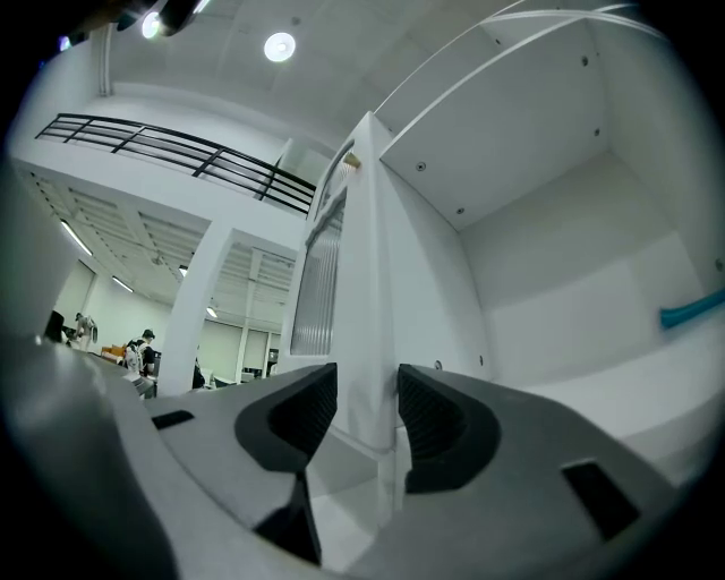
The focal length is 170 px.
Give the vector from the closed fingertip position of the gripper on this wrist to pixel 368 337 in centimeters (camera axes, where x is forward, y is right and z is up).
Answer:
(1.8, 1.0, 1.4)

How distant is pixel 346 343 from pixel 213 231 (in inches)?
71.84

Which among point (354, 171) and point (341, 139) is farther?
point (341, 139)

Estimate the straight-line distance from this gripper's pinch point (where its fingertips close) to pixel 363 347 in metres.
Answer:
0.02

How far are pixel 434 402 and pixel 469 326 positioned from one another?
17.5 centimetres

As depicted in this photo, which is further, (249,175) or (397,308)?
(249,175)

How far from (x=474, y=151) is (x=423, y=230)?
0.15m

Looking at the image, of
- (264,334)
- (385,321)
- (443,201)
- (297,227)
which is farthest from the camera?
(264,334)

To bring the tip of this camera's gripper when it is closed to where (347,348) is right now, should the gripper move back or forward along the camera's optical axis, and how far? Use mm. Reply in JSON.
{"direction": "forward", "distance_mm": 27}

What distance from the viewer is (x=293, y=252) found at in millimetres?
1769

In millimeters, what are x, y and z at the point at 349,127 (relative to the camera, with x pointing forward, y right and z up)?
(2621, -288, 3046)

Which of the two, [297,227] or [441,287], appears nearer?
[441,287]

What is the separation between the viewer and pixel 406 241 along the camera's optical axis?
0.17 metres

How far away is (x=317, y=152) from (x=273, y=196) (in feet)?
5.99

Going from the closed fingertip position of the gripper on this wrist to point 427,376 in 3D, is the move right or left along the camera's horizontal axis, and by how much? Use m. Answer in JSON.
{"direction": "right", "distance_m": 0.042}

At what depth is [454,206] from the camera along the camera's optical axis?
0.934 feet

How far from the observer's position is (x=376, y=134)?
0.898 feet

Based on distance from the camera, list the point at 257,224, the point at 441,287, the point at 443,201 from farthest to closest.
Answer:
the point at 257,224 > the point at 443,201 > the point at 441,287

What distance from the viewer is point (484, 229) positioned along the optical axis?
297 mm

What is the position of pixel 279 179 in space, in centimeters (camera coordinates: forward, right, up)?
(219.9, -128.8, 159.0)

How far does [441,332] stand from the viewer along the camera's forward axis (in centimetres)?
15.4

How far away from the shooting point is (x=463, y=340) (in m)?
0.18

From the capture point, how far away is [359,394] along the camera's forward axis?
11.4 cm

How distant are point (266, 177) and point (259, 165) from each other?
0.24 m

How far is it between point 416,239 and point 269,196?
264.0 centimetres

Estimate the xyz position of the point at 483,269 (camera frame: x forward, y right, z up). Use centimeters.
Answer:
(28.6, 22.5, 2.9)

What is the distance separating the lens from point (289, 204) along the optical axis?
2170mm
